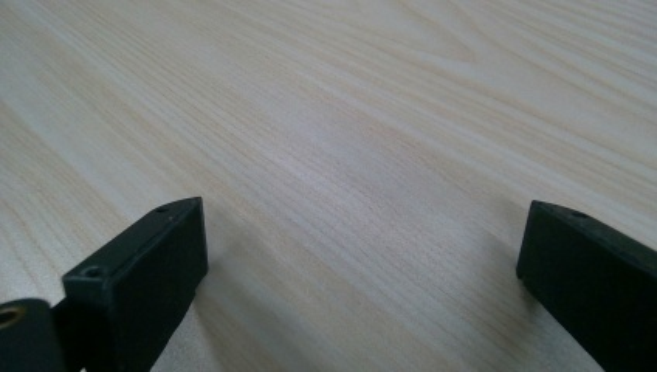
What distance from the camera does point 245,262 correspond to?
0.099m

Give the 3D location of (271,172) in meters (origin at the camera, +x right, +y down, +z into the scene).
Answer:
(-0.019, -0.004, 0.113)

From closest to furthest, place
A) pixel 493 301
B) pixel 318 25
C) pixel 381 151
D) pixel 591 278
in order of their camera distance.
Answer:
pixel 591 278 → pixel 493 301 → pixel 381 151 → pixel 318 25

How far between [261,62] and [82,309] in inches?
4.41

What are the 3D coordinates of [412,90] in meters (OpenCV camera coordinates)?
(0.033, -0.037, 0.131)

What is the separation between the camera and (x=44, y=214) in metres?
0.106

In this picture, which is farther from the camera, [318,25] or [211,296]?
[318,25]

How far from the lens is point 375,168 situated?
0.115 m

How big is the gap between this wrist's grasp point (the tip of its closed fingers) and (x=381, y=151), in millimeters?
22

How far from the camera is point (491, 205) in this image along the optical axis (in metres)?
0.108

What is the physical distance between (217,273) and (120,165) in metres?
0.053

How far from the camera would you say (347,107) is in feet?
0.416

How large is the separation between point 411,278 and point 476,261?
0.068 ft

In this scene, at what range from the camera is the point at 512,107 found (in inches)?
5.01

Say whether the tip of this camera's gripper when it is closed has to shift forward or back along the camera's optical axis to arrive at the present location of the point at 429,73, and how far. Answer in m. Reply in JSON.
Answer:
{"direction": "forward", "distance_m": 0.023}

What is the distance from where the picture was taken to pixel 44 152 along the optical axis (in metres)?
0.117

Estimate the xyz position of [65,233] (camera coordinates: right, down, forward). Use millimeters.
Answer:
(-81, 15, 103)

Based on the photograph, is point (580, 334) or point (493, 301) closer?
point (580, 334)

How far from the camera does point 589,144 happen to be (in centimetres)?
11.9

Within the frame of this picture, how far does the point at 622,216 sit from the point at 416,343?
79mm

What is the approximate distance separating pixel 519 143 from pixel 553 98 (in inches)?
1.11

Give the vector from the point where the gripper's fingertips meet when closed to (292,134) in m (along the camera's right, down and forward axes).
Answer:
(-0.022, -0.025, 0.008)

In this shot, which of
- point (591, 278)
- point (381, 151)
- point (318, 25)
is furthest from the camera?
point (318, 25)

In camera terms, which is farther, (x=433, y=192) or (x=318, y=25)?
(x=318, y=25)

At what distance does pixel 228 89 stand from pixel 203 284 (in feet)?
0.243

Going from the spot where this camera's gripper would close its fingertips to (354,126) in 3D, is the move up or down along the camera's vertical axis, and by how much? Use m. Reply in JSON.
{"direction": "up", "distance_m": 0.028}

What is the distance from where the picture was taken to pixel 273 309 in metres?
0.094
